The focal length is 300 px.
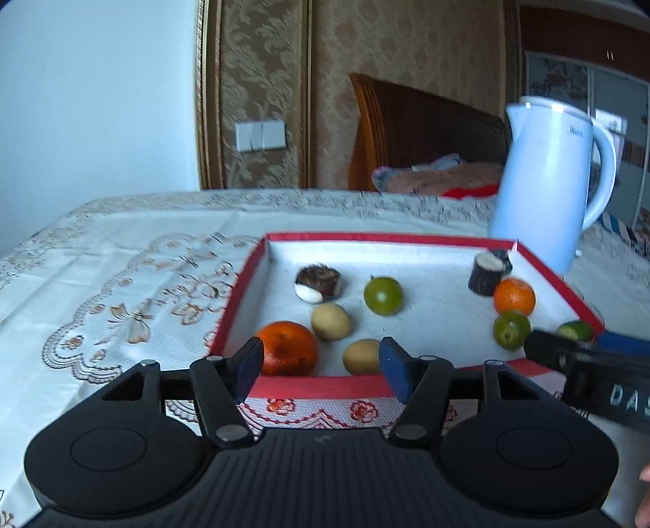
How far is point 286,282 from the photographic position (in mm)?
303

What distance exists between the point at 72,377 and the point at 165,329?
0.099 m

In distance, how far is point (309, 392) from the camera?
0.174 metres

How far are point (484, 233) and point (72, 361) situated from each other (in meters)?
0.560

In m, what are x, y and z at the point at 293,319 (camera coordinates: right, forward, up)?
(-0.024, 0.254, -0.041)

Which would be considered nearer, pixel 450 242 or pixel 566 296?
pixel 566 296

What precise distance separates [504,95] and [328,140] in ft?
6.759

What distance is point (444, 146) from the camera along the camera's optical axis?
4.724 ft

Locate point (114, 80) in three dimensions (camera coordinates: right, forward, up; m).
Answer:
(-0.611, 0.607, 0.560)

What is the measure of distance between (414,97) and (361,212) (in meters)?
1.126

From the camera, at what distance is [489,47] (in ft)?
5.478

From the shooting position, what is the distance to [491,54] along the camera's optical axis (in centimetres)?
172.2

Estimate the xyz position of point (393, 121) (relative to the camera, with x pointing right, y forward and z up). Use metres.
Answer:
(0.306, 1.169, 0.638)

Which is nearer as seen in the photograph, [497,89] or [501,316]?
[501,316]

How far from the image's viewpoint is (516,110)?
304mm

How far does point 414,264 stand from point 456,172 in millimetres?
1156

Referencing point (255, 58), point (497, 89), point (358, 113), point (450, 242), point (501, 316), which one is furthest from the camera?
point (497, 89)

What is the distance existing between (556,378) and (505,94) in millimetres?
2853

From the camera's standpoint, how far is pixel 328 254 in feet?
1.096

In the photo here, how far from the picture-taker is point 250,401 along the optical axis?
0.595 feet

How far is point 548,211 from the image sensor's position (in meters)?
0.316

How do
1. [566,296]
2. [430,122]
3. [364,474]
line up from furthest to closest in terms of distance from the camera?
1. [430,122]
2. [566,296]
3. [364,474]

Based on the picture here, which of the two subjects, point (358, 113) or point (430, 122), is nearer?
point (358, 113)
